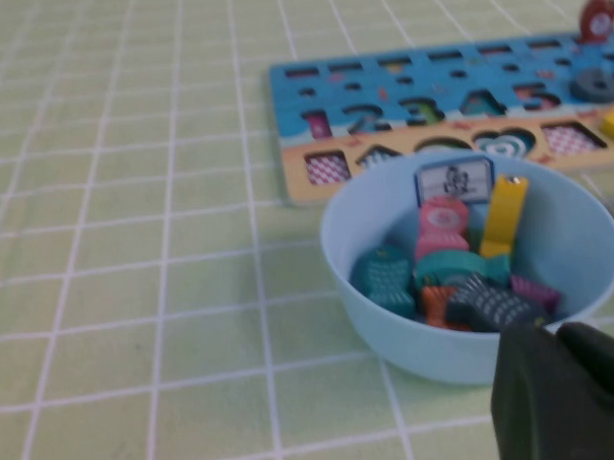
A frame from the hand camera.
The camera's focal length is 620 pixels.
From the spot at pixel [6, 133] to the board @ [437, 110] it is two hundred ninety-five millimetres.
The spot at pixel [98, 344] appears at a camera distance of two hundred seventy-nine millimetres.
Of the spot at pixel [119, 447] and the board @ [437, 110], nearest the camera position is the spot at pixel [119, 447].
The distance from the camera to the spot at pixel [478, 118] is three hundred ninety-eight millimetres.
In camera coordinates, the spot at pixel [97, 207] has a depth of three hundred fifty-nine millimetres.
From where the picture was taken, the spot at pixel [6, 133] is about four hundred thirty-five millimetres away.
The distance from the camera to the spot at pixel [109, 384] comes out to two hundred sixty-one millimetres.
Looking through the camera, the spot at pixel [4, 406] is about two hundred fifty-six millimetres away.
